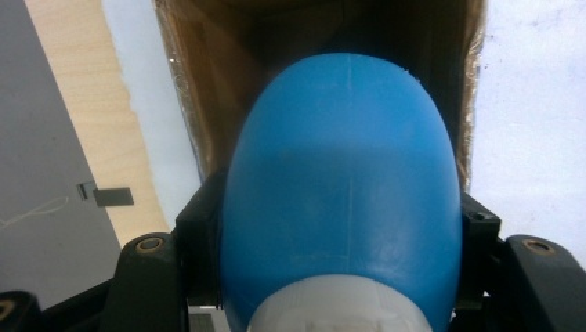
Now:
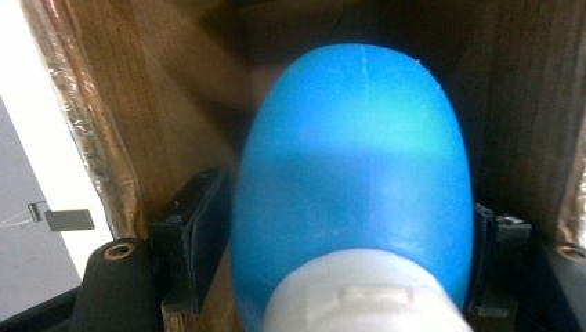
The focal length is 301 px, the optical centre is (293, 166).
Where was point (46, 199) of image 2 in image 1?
[94, 179]
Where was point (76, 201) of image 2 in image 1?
[119, 179]
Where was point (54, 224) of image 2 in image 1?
[100, 201]
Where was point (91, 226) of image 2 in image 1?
[131, 202]
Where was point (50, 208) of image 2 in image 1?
[97, 186]
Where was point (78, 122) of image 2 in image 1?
[185, 105]
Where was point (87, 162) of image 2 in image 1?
[188, 128]
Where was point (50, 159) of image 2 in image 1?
[99, 145]
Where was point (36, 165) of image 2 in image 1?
[87, 150]
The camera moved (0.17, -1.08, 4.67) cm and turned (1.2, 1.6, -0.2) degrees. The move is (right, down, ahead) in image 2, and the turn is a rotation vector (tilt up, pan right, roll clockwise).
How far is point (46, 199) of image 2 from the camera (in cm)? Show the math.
In image 1: (94, 179)
Lens distortion: small
Without the rotation = (94, 179) rotated by (-1.2, -1.6, 0.2) degrees = (81, 185)
Parallax in x = 81 - 46 = 35 px
Pixels from centre = 81 - 293 = -212 px
Depth = (focal length · move right - pixels from centre · move ahead) / parallax = (301 · 0.17 - (-212) · 4.67) / 35 = (51.17 - (-990.04)) / 35 = 1041.21 / 35 = 29.7 cm
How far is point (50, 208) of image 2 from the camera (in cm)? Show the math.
In image 1: (97, 186)
Lens distortion: small
Without the rotation = (97, 186) rotated by (-1.2, -1.6, 0.2) degrees = (84, 192)
Parallax in x = 84 - 50 = 34 px
Pixels from centre = 84 - 293 = -209 px
Depth = (focal length · move right - pixels from centre · move ahead) / parallax = (301 · 0.17 - (-209) · 4.67) / 34 = (51.17 - (-976.03)) / 34 = 1027.2 / 34 = 30.2 cm
